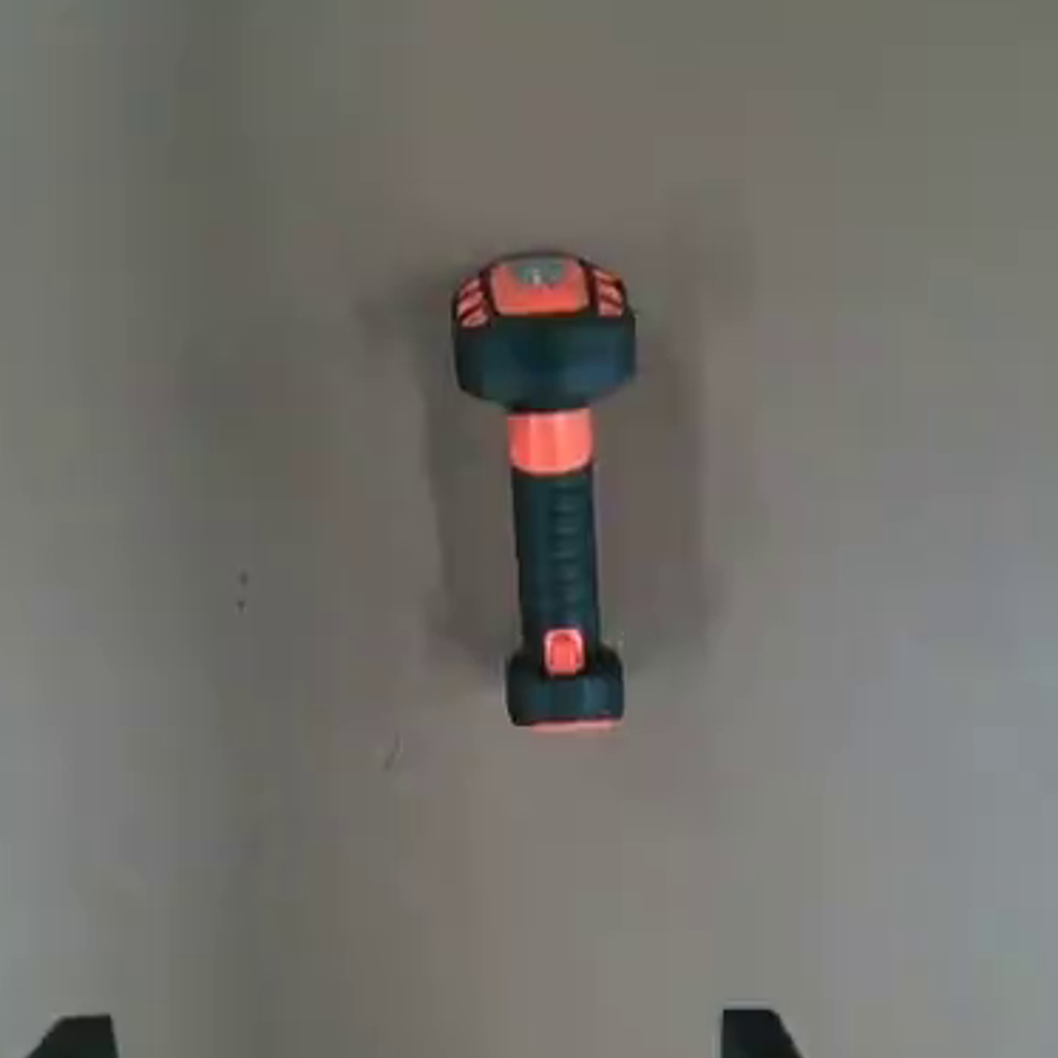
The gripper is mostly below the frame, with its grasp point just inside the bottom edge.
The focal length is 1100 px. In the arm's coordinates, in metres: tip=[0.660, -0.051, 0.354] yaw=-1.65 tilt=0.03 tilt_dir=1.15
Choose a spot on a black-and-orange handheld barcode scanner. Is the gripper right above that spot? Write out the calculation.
Black-and-orange handheld barcode scanner: at (546, 324)
Spot straight below the gripper: (496, 682)
Gap right in the image ≈ 0.022 m
Gap up in the image ≈ 0.143 m
Image right, in the arm's axes = (cos(yaw), sin(yaw)) = (cos(-1.65), sin(-1.65)) = (-0.079, -0.997)
Image up, in the arm's axes = (-sin(yaw), cos(yaw)) = (0.997, -0.079)
Move = gap right * image right + gap up * image up = 0.022 * (-0.079, -0.997) + 0.143 * (0.997, -0.079) = (0.141, -0.033) m
Target = tip + move = (0.660, -0.051) + (0.141, -0.033) = (0.801, -0.084) m
Distance to move = sqrt(0.141^2 + (-0.033)^2) = 0.145 m
Lined up (within 0.02 m)? 0.145 >= 0.02, so no
